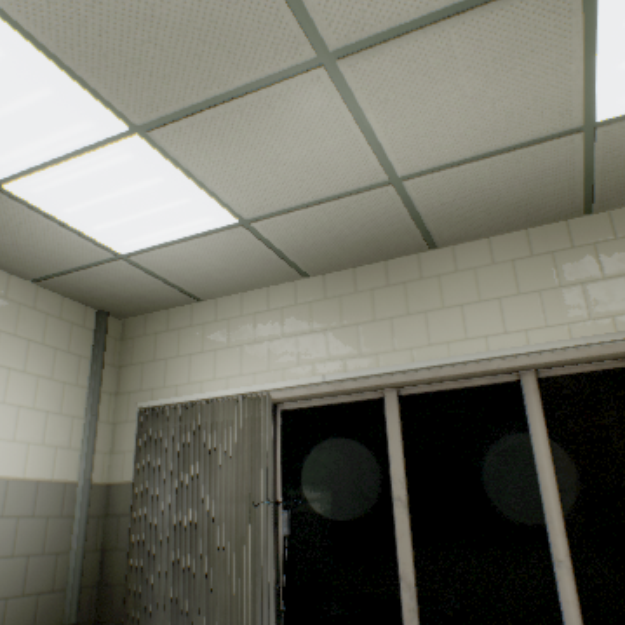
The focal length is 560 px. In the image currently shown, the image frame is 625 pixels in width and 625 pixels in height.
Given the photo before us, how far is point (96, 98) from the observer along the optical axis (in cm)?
248

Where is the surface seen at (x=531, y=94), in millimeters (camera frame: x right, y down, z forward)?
(1008, -1005, 2564)

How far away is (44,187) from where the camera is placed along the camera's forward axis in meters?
3.09

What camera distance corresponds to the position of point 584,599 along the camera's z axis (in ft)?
10.5

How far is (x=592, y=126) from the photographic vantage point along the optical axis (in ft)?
9.23

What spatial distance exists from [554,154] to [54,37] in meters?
2.46

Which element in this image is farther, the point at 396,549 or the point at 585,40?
the point at 396,549

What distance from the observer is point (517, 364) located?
3.53 m

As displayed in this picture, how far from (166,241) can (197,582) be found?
7.86ft

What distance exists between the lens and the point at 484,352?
354 cm

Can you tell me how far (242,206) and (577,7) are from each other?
1.96 meters

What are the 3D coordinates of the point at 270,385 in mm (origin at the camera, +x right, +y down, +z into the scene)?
(-312, 535, 4117)

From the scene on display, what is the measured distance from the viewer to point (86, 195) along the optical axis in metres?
3.19

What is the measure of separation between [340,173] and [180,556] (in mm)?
2912

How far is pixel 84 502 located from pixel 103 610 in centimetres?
82

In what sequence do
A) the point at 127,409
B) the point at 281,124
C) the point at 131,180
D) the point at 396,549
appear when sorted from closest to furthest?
the point at 281,124, the point at 131,180, the point at 396,549, the point at 127,409

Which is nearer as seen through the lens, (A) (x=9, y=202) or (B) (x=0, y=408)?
(A) (x=9, y=202)

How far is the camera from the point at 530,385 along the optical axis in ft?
11.9

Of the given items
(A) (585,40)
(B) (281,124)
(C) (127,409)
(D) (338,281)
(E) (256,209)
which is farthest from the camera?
(C) (127,409)

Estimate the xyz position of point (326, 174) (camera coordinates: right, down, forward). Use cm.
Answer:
(7, -77, 309)

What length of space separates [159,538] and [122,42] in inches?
135

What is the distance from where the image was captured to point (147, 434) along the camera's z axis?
4.47m

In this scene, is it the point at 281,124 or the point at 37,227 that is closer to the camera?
the point at 281,124
